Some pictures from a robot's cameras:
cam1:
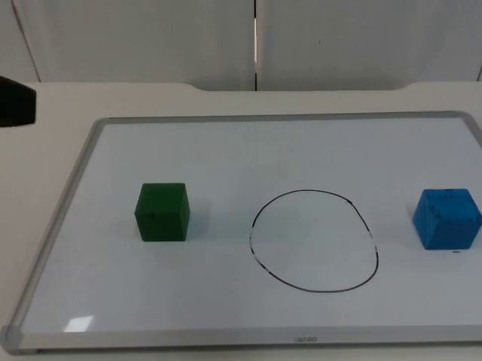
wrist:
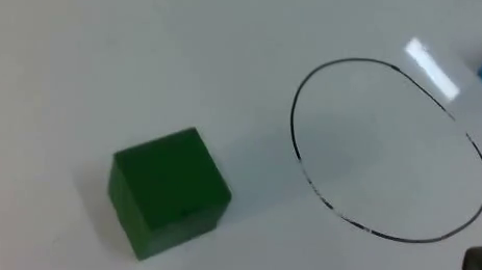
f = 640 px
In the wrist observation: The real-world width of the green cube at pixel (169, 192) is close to 0.065 meters.
